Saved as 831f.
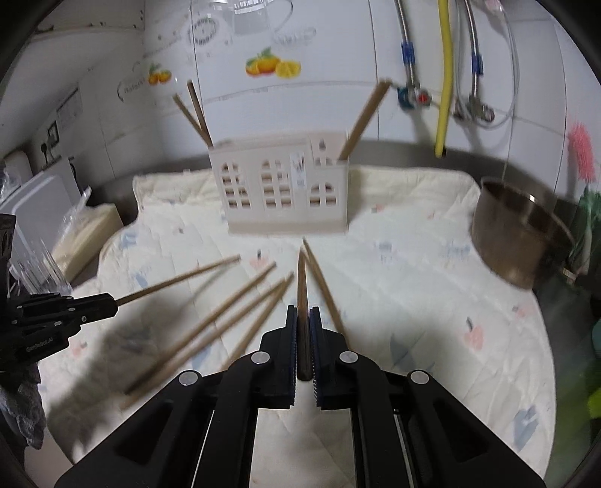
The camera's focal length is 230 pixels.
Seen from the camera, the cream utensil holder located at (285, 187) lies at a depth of 30 centimetres.
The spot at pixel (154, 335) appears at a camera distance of 22 centimetres.
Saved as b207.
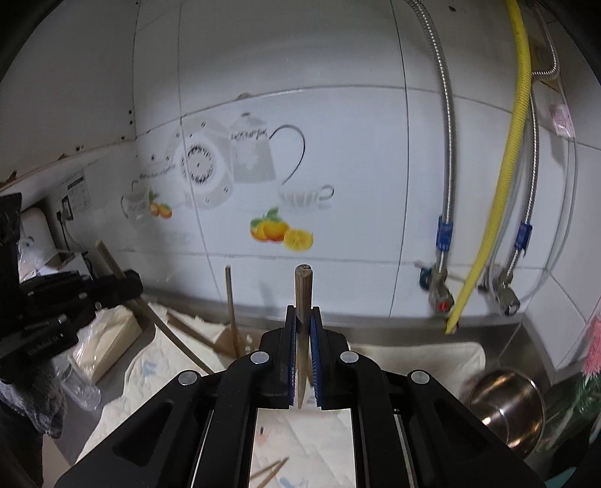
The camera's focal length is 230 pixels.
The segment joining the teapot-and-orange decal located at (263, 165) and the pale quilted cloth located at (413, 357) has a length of 41 centimetres.
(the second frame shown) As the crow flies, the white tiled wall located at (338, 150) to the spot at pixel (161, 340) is 56 centimetres.
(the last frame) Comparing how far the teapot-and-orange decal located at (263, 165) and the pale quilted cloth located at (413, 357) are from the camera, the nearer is the teapot-and-orange decal.
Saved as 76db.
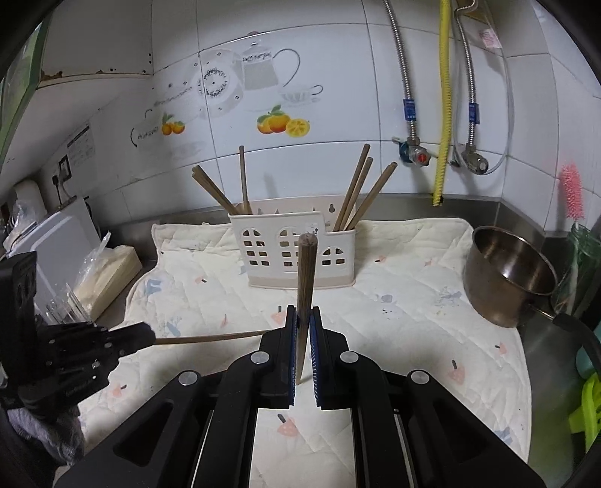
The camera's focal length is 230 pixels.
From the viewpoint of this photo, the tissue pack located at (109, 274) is 43 centimetres away.
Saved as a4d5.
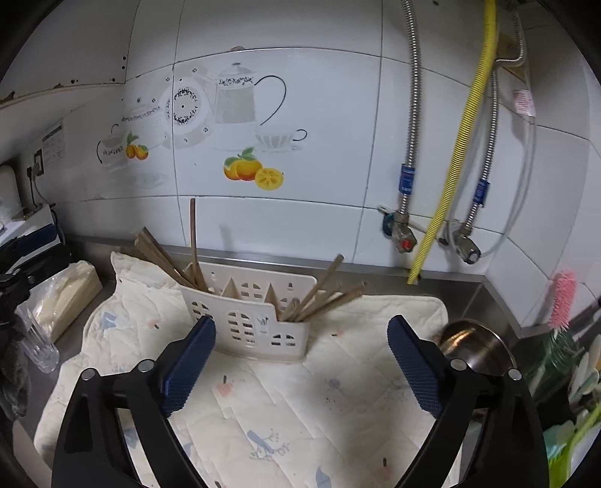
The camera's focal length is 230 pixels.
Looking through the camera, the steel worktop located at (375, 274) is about 40 centimetres away.
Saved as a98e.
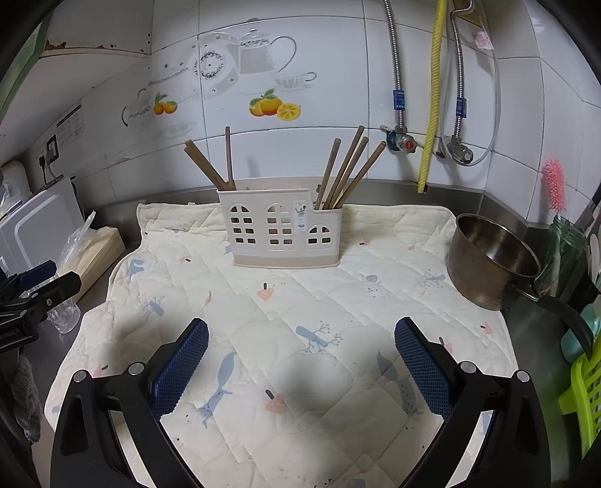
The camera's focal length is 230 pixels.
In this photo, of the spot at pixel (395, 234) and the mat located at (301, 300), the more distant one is the spot at pixel (395, 234).
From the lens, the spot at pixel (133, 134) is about 39 centimetres away.
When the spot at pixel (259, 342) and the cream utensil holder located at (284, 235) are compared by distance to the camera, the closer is the spot at pixel (259, 342).
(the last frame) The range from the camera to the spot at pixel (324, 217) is 35 centimetres.
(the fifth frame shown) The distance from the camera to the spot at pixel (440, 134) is 36 centimetres.
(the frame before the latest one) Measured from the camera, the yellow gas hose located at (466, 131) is 22 centimetres away.
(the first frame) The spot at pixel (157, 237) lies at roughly 38 centimetres from the camera.
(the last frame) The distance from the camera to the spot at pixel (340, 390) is 22 centimetres.
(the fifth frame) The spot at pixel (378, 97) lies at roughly 35 centimetres from the camera.
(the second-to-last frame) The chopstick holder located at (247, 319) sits 30 centimetres from the camera.
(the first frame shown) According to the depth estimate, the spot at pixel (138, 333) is 22 centimetres from the camera.
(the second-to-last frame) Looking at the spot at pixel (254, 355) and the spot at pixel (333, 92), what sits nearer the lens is the spot at pixel (333, 92).
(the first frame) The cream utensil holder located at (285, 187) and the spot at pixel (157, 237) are 27 centimetres apart.
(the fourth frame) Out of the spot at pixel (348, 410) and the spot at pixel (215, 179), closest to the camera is the spot at pixel (348, 410).
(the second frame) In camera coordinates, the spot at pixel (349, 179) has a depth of 29 centimetres.
